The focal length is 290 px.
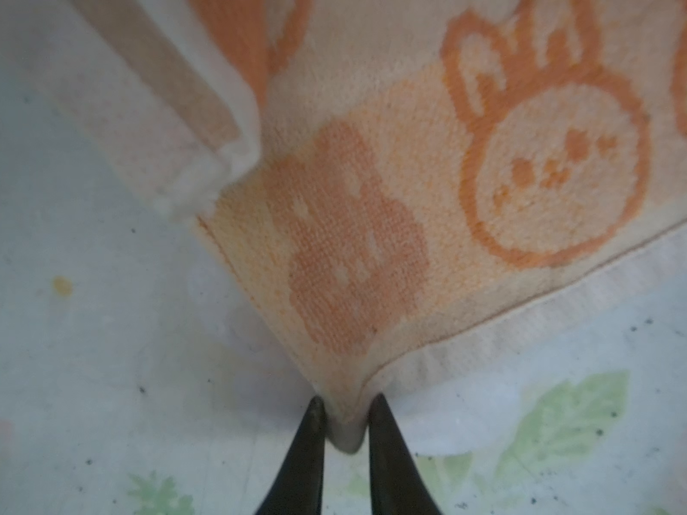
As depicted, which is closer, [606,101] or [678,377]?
[606,101]

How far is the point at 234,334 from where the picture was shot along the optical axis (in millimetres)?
94

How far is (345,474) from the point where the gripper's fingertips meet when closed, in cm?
2.8

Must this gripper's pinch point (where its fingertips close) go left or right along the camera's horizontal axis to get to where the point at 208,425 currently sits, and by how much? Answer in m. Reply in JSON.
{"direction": "left", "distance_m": 0.047}

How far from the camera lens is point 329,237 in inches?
3.07

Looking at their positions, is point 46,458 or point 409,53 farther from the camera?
point 46,458

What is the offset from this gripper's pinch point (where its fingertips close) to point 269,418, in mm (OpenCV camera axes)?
(-26, 4, 6)

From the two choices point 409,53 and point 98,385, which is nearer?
point 409,53

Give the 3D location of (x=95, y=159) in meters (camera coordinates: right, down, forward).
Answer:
(-0.068, -0.025, 0.080)

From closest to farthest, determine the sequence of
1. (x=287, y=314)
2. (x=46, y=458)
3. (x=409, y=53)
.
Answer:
(x=409, y=53) → (x=287, y=314) → (x=46, y=458)

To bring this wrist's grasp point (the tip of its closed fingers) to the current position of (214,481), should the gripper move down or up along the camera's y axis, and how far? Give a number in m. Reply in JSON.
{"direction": "down", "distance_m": 0.028}

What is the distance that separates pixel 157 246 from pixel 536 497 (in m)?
0.153

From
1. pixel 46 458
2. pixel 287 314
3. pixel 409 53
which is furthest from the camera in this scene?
pixel 46 458

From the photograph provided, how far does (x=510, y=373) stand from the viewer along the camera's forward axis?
0.312 feet

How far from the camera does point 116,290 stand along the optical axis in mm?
89

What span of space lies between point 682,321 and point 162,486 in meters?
0.181

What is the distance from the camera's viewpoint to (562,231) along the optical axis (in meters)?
0.075

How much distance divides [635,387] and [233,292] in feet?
0.441

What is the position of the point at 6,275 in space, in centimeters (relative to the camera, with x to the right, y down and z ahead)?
(-10.1, 0.5, 8.8)

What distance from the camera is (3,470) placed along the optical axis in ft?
0.350

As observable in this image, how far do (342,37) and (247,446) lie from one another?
0.395ft

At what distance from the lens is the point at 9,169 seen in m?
0.081

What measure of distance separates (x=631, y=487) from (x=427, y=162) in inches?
5.31

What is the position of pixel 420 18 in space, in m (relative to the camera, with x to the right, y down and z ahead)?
(0.017, -0.050, 0.063)

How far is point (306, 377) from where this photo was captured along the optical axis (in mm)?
93

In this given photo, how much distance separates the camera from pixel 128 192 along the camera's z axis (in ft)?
0.269
